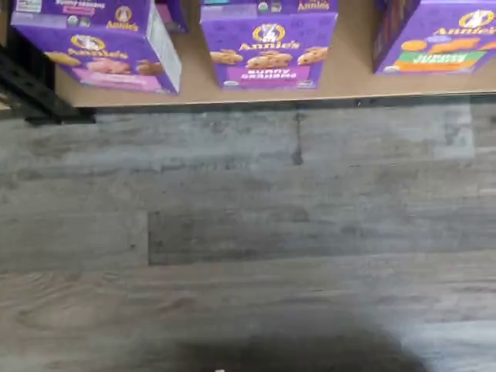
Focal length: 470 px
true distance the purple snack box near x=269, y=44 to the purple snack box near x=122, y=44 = 15.8cm
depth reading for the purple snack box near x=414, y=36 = 53.9cm
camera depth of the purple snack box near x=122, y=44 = 49.7cm
